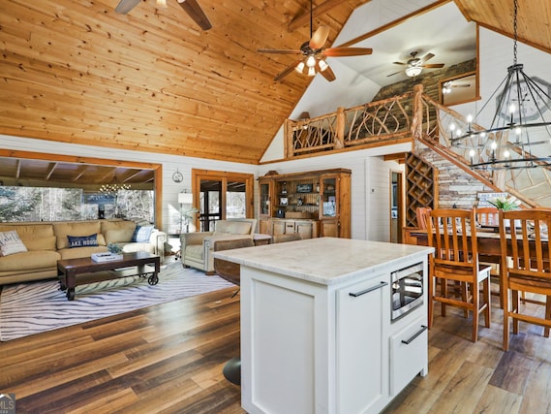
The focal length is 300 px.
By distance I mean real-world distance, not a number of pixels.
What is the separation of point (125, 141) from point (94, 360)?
16.0 ft

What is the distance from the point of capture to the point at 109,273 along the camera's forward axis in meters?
4.63

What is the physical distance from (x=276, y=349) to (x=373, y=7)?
22.5ft

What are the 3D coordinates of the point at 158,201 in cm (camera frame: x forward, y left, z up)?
(675, 266, 13)

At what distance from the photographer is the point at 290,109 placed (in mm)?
7502

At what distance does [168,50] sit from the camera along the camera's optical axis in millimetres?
4838

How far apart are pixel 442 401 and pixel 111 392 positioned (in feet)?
6.80

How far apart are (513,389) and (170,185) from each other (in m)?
6.54

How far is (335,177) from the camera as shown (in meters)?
6.56

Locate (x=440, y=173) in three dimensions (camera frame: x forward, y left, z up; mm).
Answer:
(5532, -2929, 605)

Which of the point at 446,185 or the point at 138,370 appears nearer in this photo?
the point at 138,370

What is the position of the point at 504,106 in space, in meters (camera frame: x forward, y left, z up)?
(5.27, -3.84, 1.70)

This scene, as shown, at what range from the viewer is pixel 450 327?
120 inches

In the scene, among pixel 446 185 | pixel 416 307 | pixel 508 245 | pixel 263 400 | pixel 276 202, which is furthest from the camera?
pixel 276 202

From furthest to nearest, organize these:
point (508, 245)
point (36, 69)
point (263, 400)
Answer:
point (36, 69)
point (508, 245)
point (263, 400)

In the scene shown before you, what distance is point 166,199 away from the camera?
6.87 metres

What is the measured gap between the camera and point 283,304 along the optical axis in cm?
152

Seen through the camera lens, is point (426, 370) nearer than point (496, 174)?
Yes

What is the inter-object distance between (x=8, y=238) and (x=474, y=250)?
20.4 feet

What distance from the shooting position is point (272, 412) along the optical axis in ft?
5.20

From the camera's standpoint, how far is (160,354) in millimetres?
2413

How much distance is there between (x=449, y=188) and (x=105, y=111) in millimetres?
6270

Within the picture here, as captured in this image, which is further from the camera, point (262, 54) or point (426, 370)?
point (262, 54)
